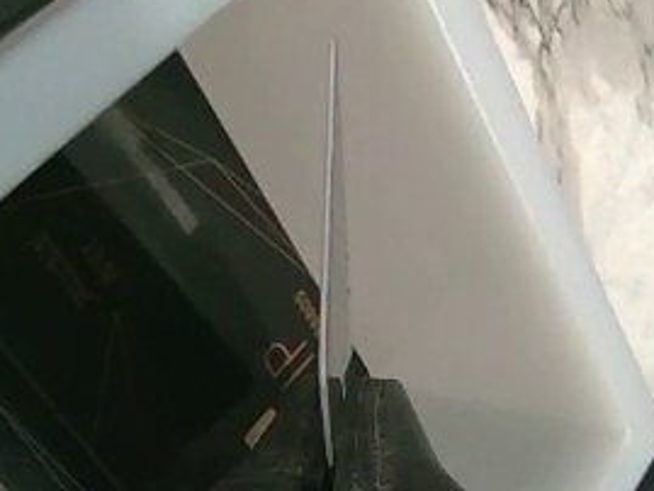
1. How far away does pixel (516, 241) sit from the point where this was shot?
15.7 centimeters
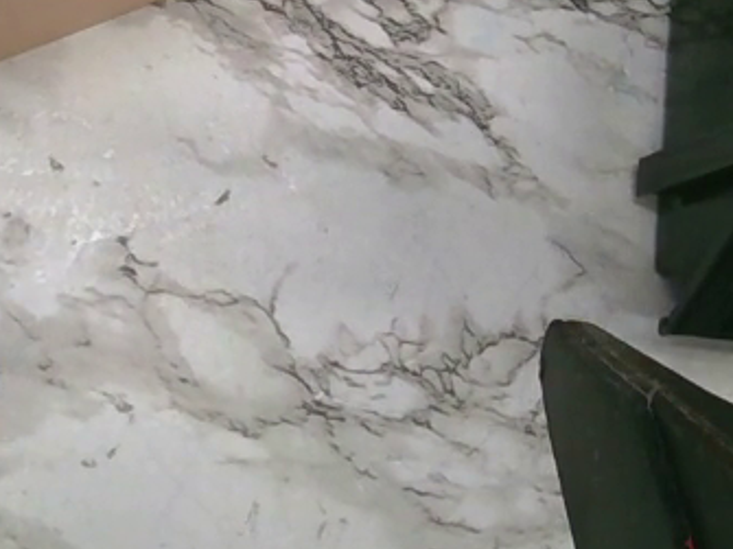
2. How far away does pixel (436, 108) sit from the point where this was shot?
33.1 centimeters
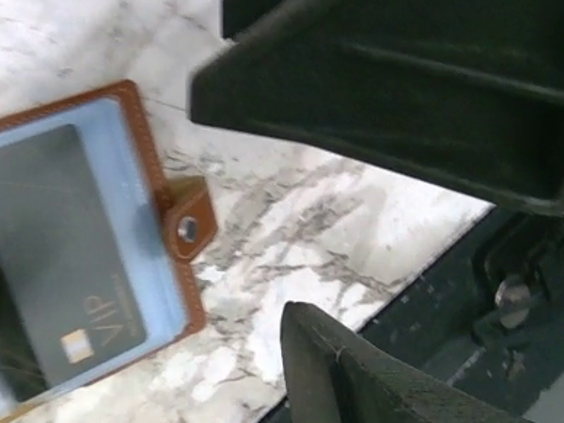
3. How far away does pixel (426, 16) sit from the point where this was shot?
12.6 centimeters
